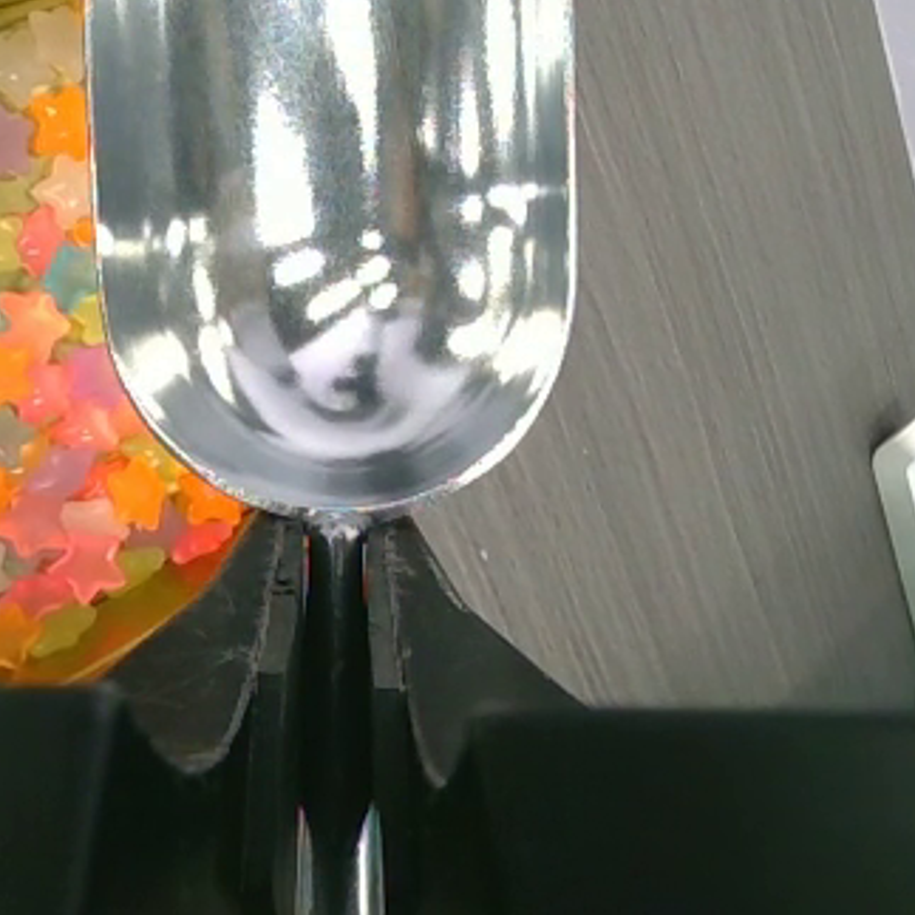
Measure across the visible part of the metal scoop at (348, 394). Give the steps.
Actual span ≈ 4.9 cm
Opposite edges: (135, 398), (549, 391)
Span in pixels = √((549 - 135)² + (398 - 391)²) = 414 px
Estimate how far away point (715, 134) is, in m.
0.48
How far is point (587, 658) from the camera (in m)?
0.46
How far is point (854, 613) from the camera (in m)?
0.57
